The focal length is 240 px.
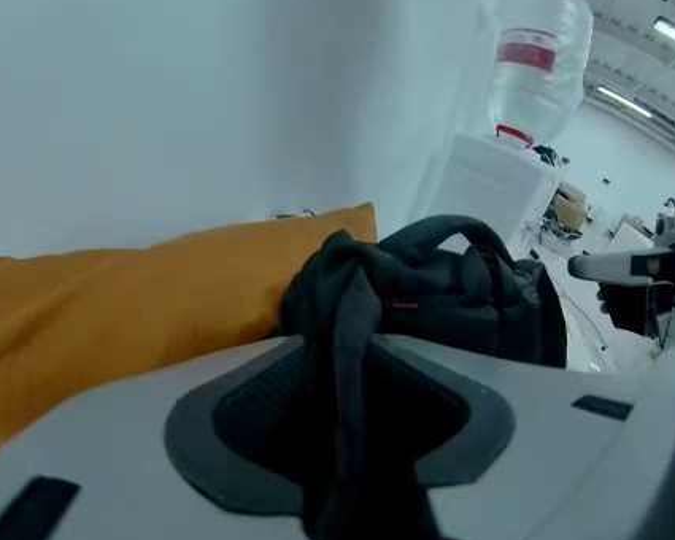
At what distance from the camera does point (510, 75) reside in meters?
0.40

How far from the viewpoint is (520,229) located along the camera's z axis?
0.52 m

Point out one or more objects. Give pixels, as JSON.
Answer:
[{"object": "strap", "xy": [351, 385]}]

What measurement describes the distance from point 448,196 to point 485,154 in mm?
168

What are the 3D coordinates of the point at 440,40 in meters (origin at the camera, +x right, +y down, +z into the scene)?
(0.239, -0.507, 0.360)

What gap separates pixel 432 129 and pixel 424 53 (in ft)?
0.68

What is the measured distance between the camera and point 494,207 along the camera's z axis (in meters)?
0.56

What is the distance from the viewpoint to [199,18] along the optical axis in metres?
0.13

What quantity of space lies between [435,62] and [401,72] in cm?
13.9

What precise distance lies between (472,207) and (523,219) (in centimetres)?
15.1

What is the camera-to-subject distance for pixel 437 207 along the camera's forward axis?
27.90 inches

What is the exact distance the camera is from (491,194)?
0.56 m

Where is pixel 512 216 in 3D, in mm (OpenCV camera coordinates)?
(446, -118, 520)

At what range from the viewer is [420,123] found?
0.49 metres

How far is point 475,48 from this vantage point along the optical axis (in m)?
0.43
